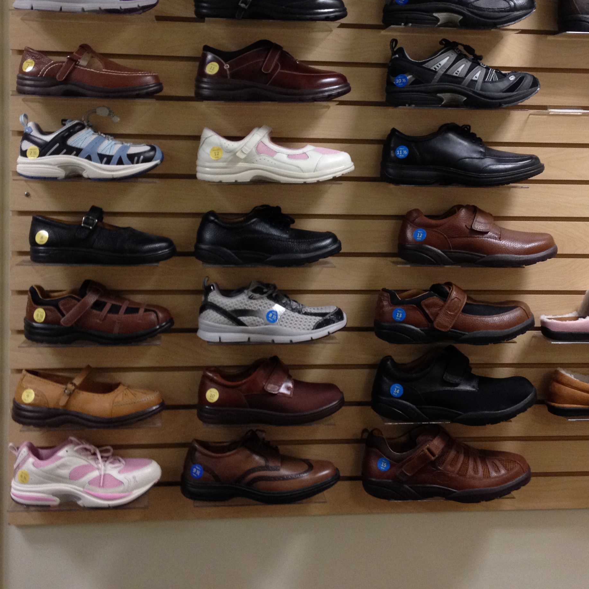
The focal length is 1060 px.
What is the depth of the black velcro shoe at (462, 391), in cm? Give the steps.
Edges: (373, 381), (536, 389)
True span parallel to the image plane ~ 32.3 cm
Span in the image = sqrt((536 - 373)**2 + (389 - 381)**2) = 163 px
Distance from the camera = focal length * true span / span in the image = 1060 * 32.3 / 163 = 210.0 cm
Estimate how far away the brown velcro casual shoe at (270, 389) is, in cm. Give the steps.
Edges: (198, 391), (342, 392)
True span parallel to the image plane ~ 28.0 cm
Span in the image = sqrt((342 - 198)**2 + (392 - 391)**2) = 144 px
Distance from the camera = focal length * true span / span in the image = 1060 * 28.0 / 144 = 206.1 cm
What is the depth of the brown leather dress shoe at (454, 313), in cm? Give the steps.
Edges: (375, 313), (533, 315)
True span parallel to the image plane ~ 31.4 cm
Span in the image = sqrt((533 - 375)**2 + (315 - 313)**2) = 158 px
Distance from the camera = focal length * true span / span in the image = 1060 * 31.4 / 158 = 210.7 cm
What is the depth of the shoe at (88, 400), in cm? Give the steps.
Edges: (14, 395), (163, 398)
True span parallel to the image plane ~ 28.5 cm
Span in the image = sqrt((163 - 14)**2 + (398 - 395)**2) = 149 px
Distance from the camera = focal length * true span / span in the image = 1060 * 28.5 / 149 = 202.8 cm
